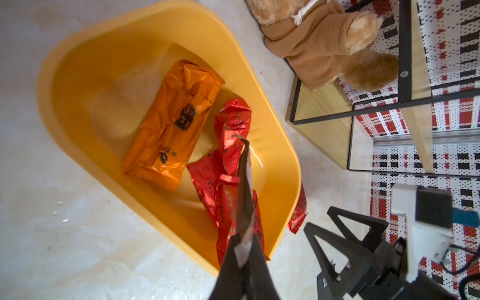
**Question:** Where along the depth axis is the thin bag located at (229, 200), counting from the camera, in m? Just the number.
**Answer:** 0.180

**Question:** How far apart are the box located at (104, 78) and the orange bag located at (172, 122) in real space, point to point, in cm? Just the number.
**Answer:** 6.5

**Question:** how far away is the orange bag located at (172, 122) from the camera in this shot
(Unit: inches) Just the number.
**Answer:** 7.1

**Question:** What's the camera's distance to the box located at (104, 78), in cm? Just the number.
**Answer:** 14.7

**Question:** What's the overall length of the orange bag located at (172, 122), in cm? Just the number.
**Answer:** 12.4

